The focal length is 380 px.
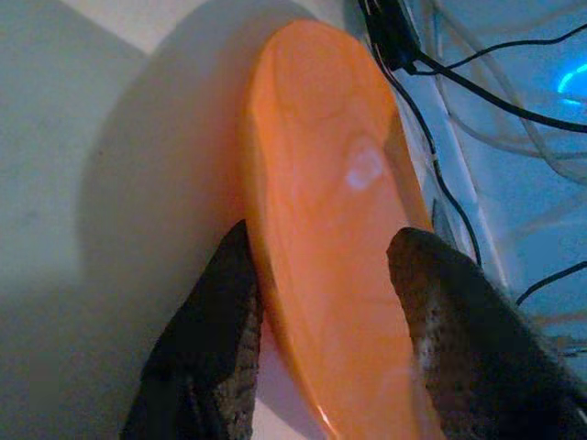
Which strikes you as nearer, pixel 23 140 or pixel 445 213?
pixel 23 140

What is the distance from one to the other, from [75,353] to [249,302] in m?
0.035

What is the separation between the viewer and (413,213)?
0.244 m

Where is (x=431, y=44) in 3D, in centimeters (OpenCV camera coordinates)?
(14.1, -18.8, 39.0)

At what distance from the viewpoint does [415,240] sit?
0.300 feet

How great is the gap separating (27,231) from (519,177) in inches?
18.94

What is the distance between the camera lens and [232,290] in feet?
0.228

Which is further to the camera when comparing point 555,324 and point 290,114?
point 555,324

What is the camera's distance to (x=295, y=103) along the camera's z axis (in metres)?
0.145

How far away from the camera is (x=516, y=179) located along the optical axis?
0.436 m

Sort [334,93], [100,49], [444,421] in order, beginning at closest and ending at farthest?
[444,421] < [100,49] < [334,93]

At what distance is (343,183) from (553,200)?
37.1 cm

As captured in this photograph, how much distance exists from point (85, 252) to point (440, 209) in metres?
0.401

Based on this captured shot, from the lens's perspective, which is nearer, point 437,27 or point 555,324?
point 437,27

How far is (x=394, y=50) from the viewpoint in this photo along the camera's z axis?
36.8 centimetres

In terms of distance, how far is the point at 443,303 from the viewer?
0.237 ft

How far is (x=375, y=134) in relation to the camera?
223 mm

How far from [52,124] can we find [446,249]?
3.54 inches

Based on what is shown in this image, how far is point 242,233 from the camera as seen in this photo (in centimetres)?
8.5

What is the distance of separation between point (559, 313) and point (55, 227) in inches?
22.91

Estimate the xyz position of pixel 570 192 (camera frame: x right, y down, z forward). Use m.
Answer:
(0.307, -0.033, 0.416)

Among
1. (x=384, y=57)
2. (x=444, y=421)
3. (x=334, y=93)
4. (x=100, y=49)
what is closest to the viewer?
(x=444, y=421)

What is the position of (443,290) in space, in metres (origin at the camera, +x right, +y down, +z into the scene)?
(0.028, 0.013, 0.072)
